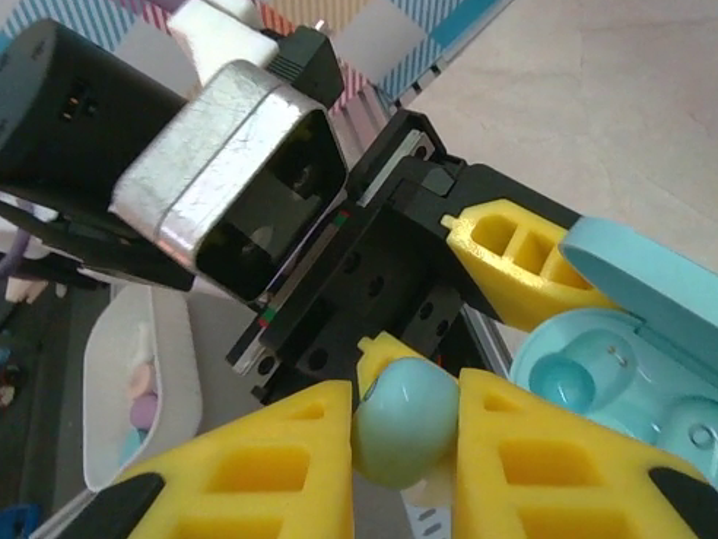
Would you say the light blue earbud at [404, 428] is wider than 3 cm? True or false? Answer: false
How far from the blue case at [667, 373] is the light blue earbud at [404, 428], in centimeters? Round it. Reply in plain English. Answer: Going straight from the light blue earbud at [404, 428] to the blue case at [667, 373] covers 7 cm.
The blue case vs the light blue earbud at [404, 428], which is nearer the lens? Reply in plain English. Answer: Between the light blue earbud at [404, 428] and the blue case, the nearer to the camera turns out to be the light blue earbud.
